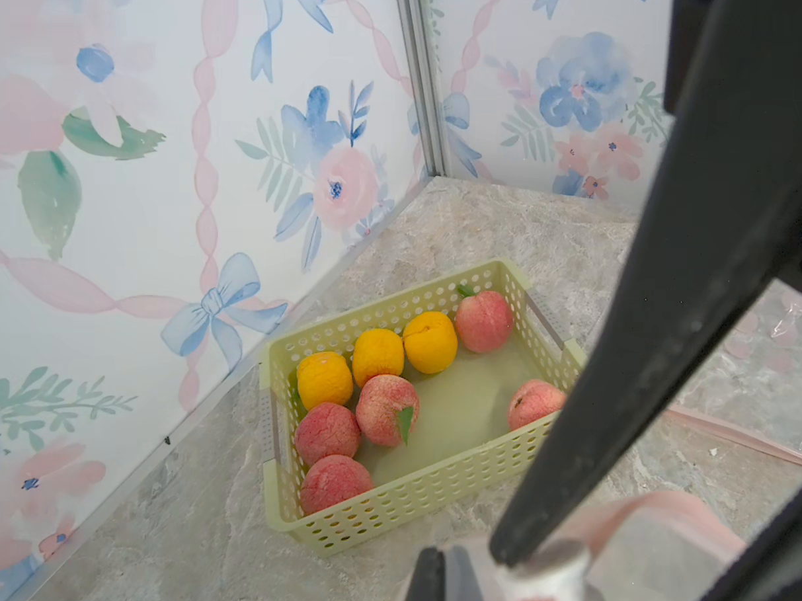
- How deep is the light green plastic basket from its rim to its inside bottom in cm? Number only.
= 7.9
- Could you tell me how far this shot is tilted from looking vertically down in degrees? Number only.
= 50
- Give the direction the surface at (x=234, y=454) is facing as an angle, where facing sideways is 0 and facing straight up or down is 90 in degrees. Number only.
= 90
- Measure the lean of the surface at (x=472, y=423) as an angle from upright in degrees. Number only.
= 89
